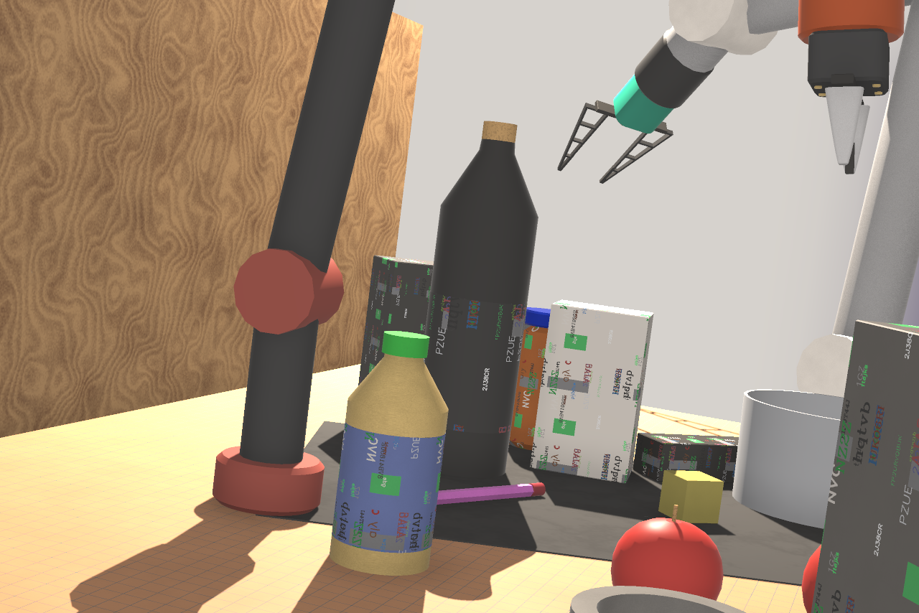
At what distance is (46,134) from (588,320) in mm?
499

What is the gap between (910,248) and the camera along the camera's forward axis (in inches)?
54.75

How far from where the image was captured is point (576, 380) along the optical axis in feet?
3.978

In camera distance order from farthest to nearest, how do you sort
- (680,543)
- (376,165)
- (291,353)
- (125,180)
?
(376,165) > (125,180) > (291,353) > (680,543)

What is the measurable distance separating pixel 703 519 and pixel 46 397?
0.569 m

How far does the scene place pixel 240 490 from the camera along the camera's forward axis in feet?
3.089

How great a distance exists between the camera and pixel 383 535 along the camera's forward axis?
83.8 centimetres

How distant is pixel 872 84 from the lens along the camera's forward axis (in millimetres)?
846

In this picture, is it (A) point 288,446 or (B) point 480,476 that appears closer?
(A) point 288,446

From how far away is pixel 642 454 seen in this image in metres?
1.265

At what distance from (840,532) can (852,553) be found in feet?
0.052

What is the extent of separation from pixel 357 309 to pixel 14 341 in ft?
2.289

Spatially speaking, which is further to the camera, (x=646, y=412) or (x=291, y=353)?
(x=646, y=412)

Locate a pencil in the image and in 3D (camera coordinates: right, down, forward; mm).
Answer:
(490, 493), at (25, 152, 1072)

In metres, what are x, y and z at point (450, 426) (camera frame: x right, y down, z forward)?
(-0.008, 0.104, 1.149)

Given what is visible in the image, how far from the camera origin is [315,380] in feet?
5.229

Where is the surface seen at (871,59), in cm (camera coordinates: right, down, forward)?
(25.9, -15.5, 82.9)

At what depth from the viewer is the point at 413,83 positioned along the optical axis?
1808 mm
